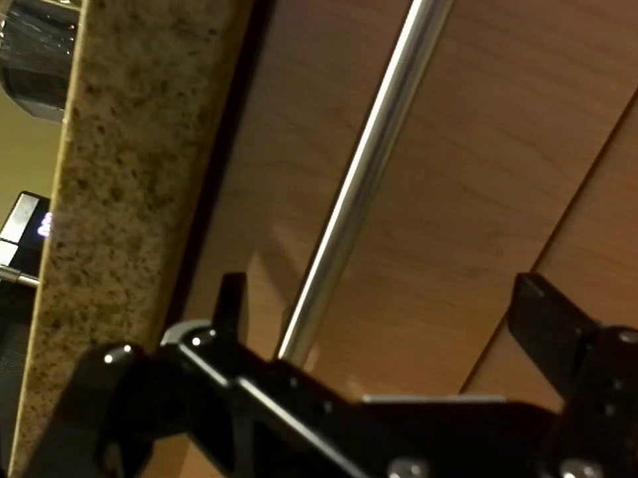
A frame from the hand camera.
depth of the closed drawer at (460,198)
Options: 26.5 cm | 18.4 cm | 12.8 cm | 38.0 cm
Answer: 18.4 cm
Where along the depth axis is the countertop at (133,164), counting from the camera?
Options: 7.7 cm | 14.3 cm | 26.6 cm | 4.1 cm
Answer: 14.3 cm
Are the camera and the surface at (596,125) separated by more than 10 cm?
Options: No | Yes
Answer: Yes
